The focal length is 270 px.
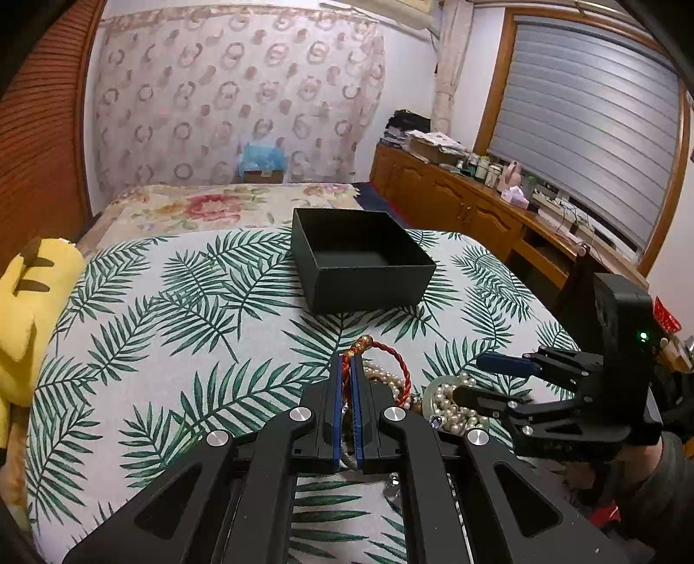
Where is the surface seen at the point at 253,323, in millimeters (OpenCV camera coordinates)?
(-86, 25, 233)

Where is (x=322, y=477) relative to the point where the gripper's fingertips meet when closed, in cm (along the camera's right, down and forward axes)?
(-1.6, 8.3, 1.3)

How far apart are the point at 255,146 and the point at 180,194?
93.7 centimetres

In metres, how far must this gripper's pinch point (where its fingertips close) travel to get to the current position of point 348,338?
0.11

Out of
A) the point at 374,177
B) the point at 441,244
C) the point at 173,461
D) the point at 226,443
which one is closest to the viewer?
the point at 226,443

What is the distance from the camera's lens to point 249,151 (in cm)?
172.0

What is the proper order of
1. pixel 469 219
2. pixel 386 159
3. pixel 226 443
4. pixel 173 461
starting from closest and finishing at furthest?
pixel 226 443 < pixel 173 461 < pixel 469 219 < pixel 386 159

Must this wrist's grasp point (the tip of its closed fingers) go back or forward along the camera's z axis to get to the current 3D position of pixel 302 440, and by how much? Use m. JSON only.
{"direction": "back", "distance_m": 0.058}

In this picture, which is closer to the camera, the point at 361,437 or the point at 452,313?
the point at 361,437

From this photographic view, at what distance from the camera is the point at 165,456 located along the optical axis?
124 millimetres

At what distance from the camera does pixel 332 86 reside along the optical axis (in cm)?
159.7

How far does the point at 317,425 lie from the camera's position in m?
0.08

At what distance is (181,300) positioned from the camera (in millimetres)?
232

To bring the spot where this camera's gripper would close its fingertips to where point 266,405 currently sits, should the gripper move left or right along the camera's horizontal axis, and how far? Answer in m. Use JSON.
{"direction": "left", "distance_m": 0.059}

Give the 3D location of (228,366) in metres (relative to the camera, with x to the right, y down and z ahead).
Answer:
(-0.095, 0.056, 0.193)

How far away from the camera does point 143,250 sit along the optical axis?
0.27 meters

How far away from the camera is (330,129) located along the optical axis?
183.4 centimetres

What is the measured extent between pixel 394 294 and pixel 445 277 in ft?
0.43

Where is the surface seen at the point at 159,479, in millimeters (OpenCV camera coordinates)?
(-49, 48, 44)

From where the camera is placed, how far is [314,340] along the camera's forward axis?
9.15 inches

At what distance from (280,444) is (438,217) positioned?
175.6 cm

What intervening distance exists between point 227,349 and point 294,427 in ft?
0.52

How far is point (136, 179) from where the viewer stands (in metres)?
1.41

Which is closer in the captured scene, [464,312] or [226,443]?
[226,443]

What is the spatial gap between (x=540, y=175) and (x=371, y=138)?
1.42 m

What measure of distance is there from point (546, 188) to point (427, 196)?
0.86 meters

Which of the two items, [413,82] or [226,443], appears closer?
[226,443]
